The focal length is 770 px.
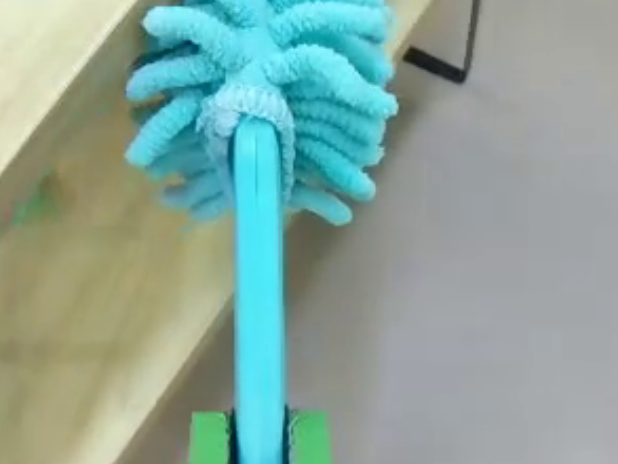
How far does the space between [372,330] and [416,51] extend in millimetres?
208

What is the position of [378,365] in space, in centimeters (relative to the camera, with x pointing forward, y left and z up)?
(46.8, -4.4, -8.2)

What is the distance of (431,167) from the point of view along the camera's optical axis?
51.2 centimetres

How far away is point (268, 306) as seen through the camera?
13.8 cm

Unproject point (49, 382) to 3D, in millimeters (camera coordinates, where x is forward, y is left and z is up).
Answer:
(317, 113, -66)

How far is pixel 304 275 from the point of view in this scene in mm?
494

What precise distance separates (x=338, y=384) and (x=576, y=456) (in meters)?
0.155

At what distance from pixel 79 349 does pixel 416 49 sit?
0.341 meters

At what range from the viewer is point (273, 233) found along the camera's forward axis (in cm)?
14.3

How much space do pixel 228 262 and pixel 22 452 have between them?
12.4 cm

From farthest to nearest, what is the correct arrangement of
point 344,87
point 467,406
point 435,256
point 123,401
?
point 435,256 → point 467,406 → point 123,401 → point 344,87

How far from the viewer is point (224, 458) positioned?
128mm

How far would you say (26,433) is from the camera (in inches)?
12.17

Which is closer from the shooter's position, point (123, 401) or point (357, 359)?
point (123, 401)

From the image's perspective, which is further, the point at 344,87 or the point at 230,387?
the point at 230,387

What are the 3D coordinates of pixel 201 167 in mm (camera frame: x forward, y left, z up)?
(165, 23, 14)

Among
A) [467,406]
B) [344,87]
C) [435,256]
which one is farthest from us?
[435,256]

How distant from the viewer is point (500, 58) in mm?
538

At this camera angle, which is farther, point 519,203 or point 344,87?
point 519,203

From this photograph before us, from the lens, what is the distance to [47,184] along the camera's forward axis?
1.156ft

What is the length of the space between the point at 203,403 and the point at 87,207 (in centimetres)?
17.5

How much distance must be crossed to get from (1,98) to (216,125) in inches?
1.92

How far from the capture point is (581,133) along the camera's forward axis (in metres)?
0.512
